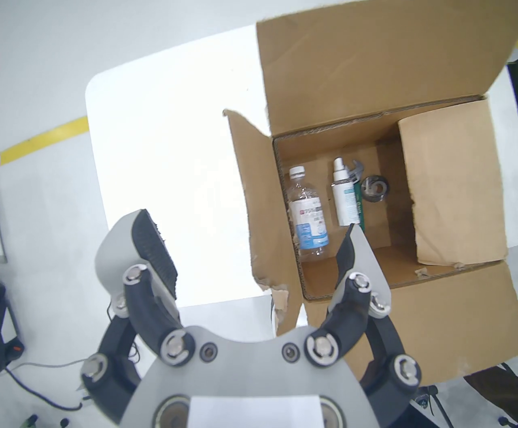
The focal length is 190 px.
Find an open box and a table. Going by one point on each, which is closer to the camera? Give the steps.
Open box: pixel (364, 80), depth ~ 20.7 cm
Table: pixel (161, 142), depth ~ 43.2 cm
Depths: 20.7 < 43.2
Closer to the camera: open box
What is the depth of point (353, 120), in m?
0.25
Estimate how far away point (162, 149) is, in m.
0.43
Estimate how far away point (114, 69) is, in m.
0.43
